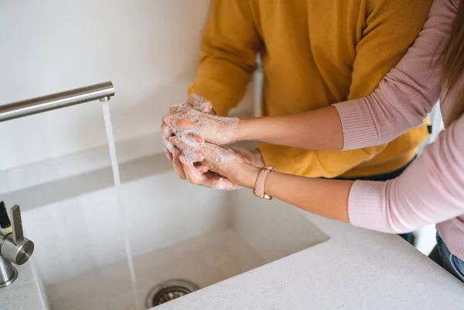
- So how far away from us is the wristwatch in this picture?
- 1.22 m
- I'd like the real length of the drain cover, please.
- 0.11 m
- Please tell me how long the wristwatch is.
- 0.06 m
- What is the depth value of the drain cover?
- 1.49 m
